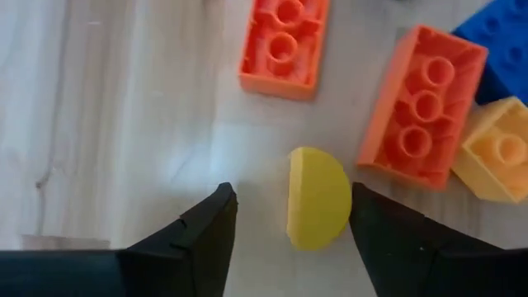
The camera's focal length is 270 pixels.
Compared with panning right, does panning the camera left carry less or more chance of the orange rectangular plastic block at (427, 91) blocking the middle of the view?

less

To push the small yellow block at (490, 165) off the nearer of the photo's left and right edges, which side of it do I poke, right or left?

left

In image coordinates where x increases rightward, what sign, positive or negative, does the horizontal displacement from the yellow half-round block at (319, 200) to the small yellow block at (490, 165) have?

positive

A box must be placed so both the blue rectangular plastic block at (496, 28) and the yellow half-round block at (319, 200) are to its right in the image. Which one should it sit just beside, the yellow half-round block at (319, 200) or the blue rectangular plastic block at (496, 28)?

the yellow half-round block

Is there more horizontal room between the blue rectangular plastic block at (496, 28) and the right edge of the photo than between it and the left edge?

no

